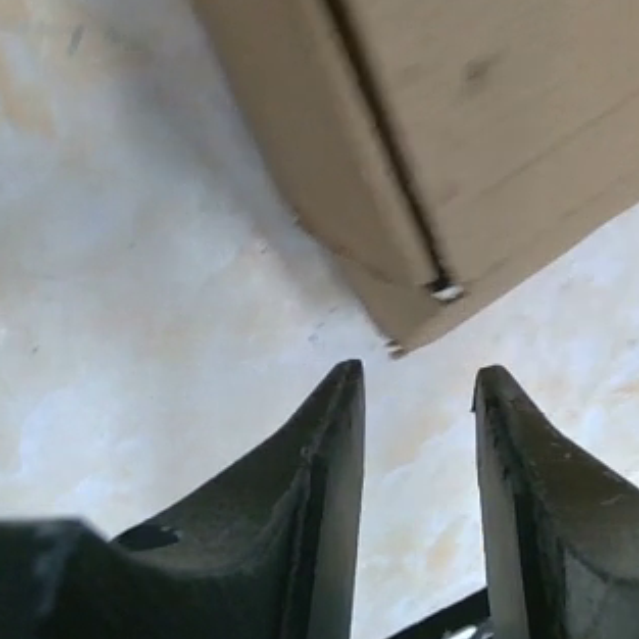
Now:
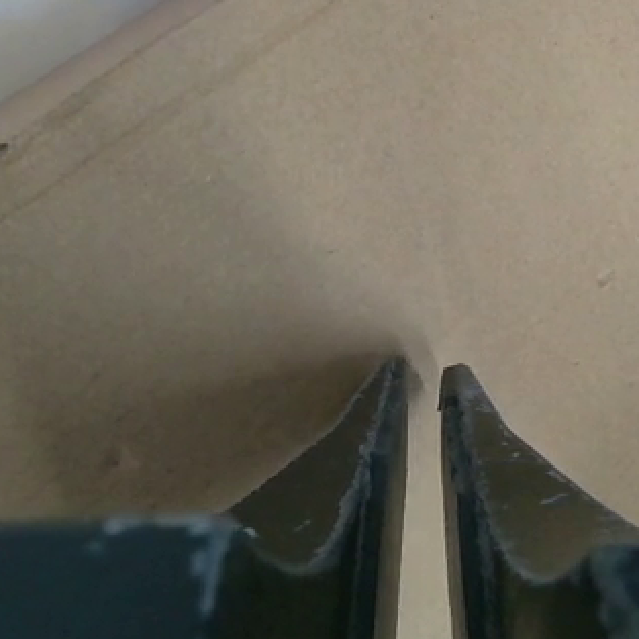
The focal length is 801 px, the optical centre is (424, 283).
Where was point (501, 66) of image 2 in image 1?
out of view
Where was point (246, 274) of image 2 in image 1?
out of view
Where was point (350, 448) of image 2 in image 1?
on the gripper
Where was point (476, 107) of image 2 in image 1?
out of view
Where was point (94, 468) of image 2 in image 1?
out of view
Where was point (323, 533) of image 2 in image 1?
on the gripper
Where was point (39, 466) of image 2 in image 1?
out of view
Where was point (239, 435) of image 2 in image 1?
out of view
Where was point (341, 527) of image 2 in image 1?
on the gripper
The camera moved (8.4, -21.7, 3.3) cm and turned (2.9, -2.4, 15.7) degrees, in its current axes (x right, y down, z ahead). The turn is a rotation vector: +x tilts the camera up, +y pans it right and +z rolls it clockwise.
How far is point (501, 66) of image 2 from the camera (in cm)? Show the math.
In image 1: out of view, so can't triangulate
Estimated depth ≈ 15.8 cm
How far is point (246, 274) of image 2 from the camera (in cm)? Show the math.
In image 1: out of view, so can't triangulate
Estimated depth ≈ 13.2 cm
